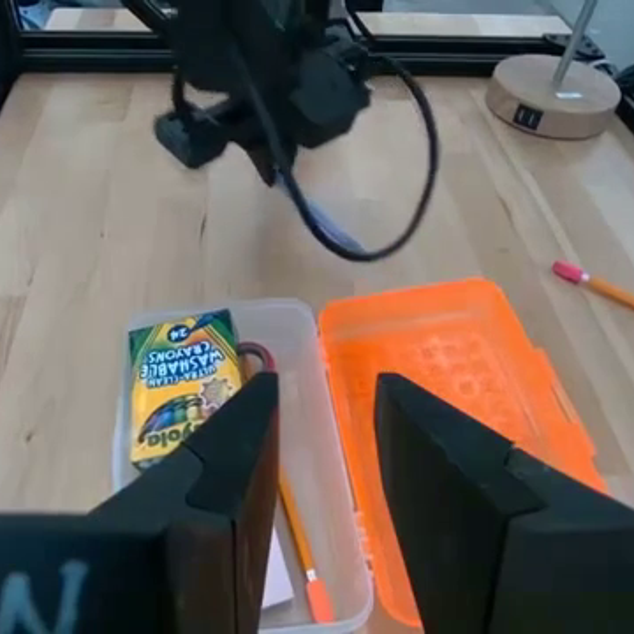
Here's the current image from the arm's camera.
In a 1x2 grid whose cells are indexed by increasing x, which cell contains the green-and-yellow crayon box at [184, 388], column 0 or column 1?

column 0

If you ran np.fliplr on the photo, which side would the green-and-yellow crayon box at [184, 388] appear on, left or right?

right

